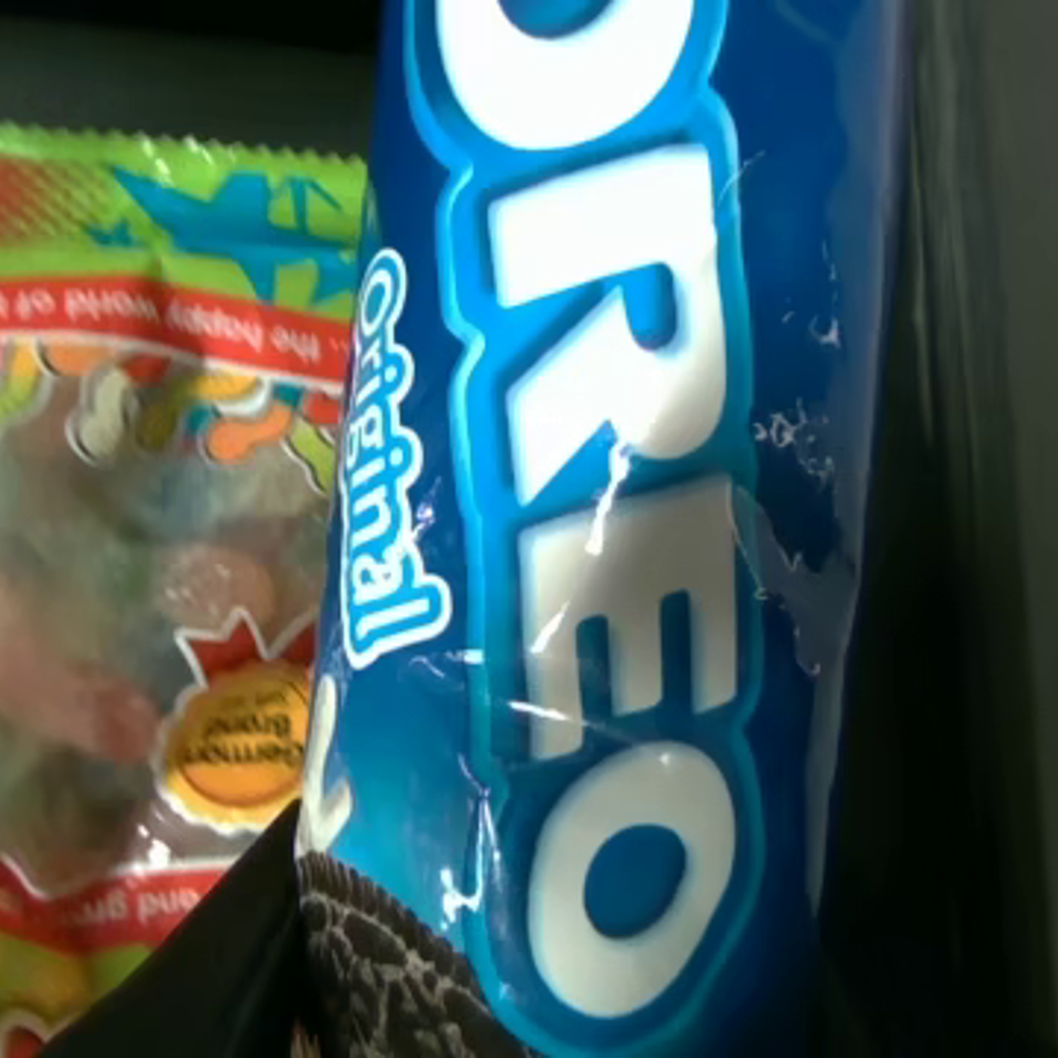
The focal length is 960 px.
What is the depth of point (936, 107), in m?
0.187
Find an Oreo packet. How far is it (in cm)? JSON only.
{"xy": [574, 762], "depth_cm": 6.0}
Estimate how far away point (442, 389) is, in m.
0.065
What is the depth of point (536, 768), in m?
0.060
